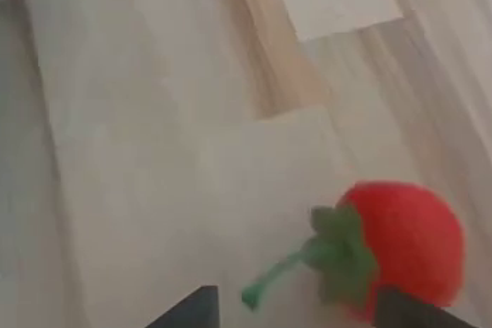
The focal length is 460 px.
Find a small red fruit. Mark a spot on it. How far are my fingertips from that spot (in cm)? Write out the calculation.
Where the fingertips would meet: pixel (304, 299), depth ≈ 10.9 cm
Small red fruit: pixel (406, 245), depth ≈ 11.5 cm
Ahead = object depth - fingertip depth = 11.5 - 10.9 = 0.6 cm
Right of the fingertips ≈ 2.6 cm
Down from the fingertips ≈ -1.2 cm
Total distance = sqrt(ahead^2 + right^2 + down^2) = sqrt(0.6^2 + 2.6^2 + (-1.2)^2) = 2.9 cm
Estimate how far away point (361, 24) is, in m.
0.170
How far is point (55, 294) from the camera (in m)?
0.142
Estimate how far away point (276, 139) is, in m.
0.157
